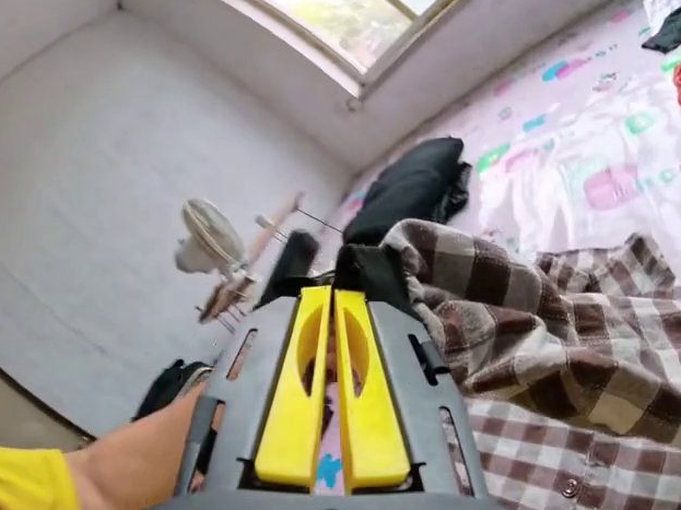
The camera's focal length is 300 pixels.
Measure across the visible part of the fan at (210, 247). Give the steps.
Physical size ≈ 21.5 cm
Opposite edges: (208, 272), (215, 206)
Apparent size = sqrt((215 - 208)^2 + (272 - 206)^2) = 66 px
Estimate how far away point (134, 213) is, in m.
1.585
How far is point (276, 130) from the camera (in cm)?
210.1
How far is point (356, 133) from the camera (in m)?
2.074
